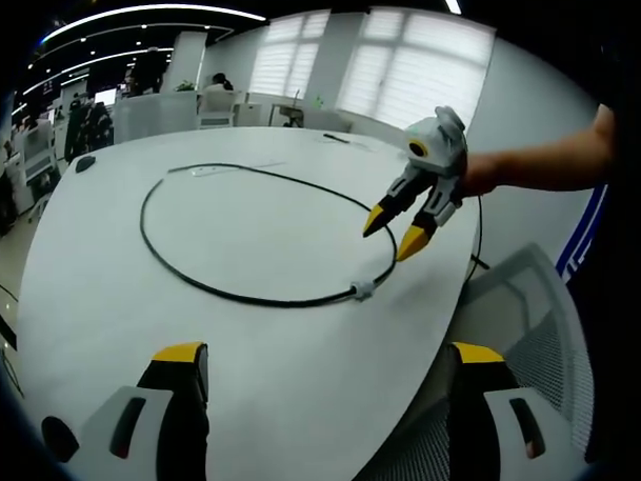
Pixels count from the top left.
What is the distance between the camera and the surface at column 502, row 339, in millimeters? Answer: about 204 mm
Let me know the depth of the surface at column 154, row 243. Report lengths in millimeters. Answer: about 261 mm
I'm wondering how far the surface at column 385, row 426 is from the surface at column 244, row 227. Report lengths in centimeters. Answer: about 33.2 cm
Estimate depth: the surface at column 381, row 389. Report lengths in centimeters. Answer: about 18.2 cm
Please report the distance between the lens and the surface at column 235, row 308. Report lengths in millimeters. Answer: about 224 mm
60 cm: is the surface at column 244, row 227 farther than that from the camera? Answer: no
